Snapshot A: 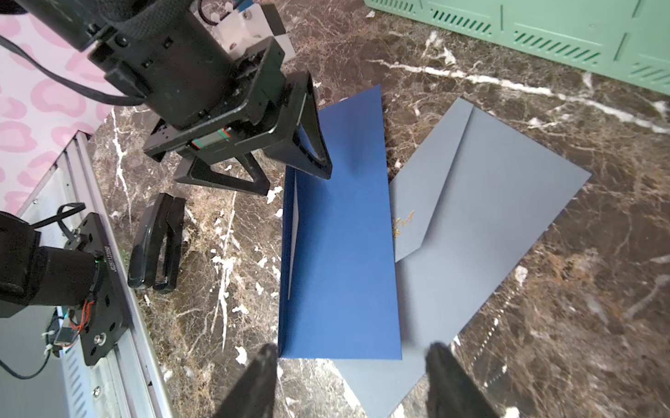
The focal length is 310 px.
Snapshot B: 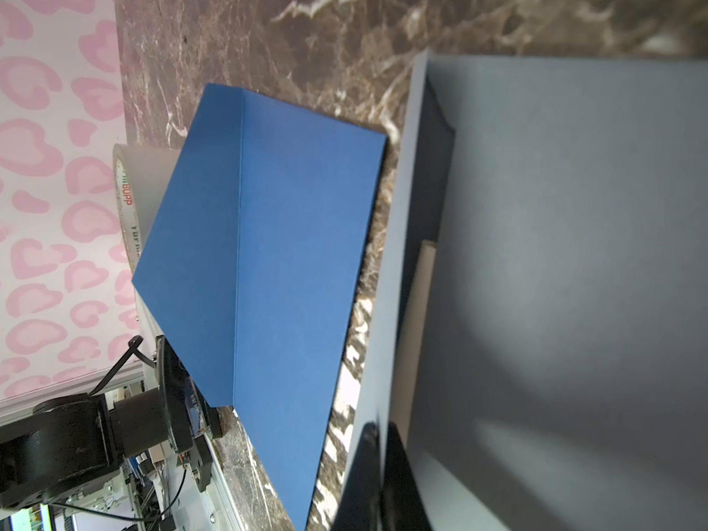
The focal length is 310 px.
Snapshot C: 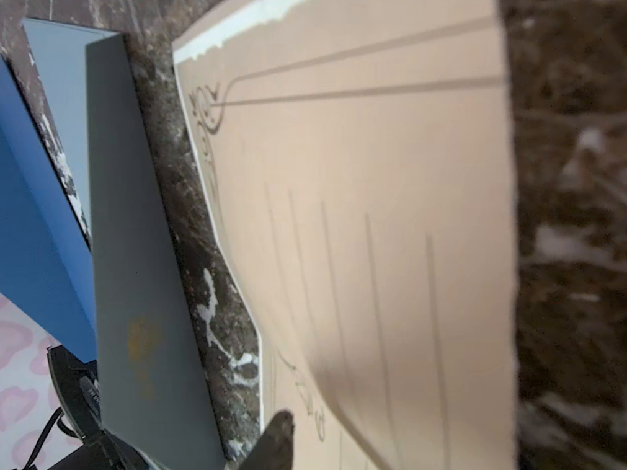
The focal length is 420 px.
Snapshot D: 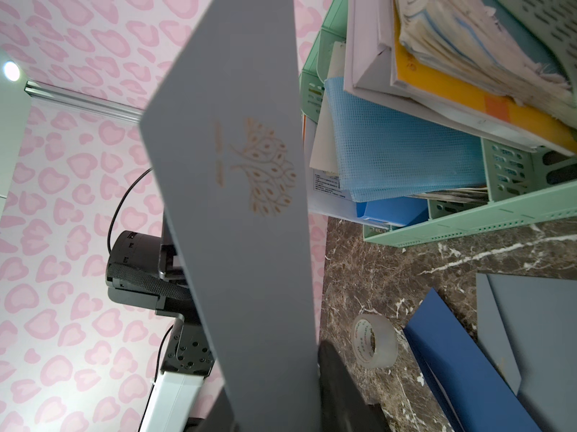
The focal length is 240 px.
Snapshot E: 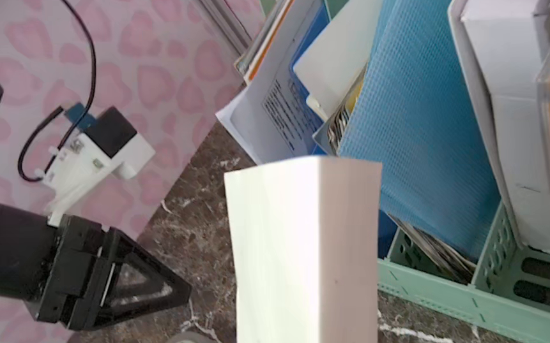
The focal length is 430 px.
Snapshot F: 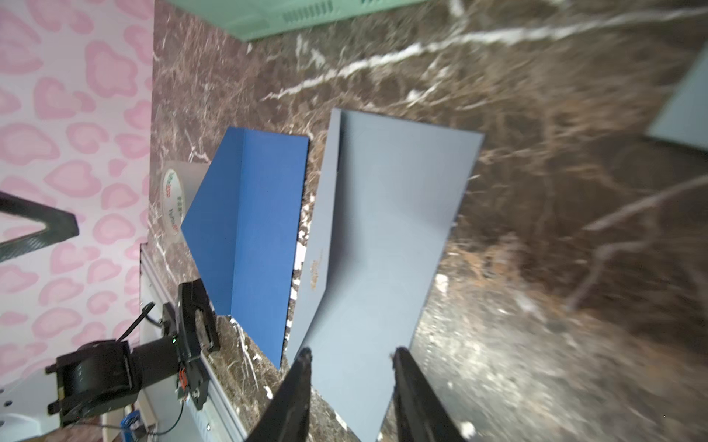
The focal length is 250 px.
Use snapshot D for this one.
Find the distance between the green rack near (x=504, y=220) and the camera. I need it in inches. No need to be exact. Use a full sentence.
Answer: The camera is separated from the green rack near (x=504, y=220) by 12 inches.
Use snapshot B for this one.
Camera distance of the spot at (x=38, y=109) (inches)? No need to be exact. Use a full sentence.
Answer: The camera is separated from the spot at (x=38, y=109) by 17 inches.
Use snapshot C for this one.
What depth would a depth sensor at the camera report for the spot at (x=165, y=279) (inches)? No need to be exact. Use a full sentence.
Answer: Looking through the camera, the spot at (x=165, y=279) is about 8 inches away.
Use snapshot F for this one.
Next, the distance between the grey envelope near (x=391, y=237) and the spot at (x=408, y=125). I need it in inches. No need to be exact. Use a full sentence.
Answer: From the grey envelope near (x=391, y=237) to the spot at (x=408, y=125) it is 3 inches.
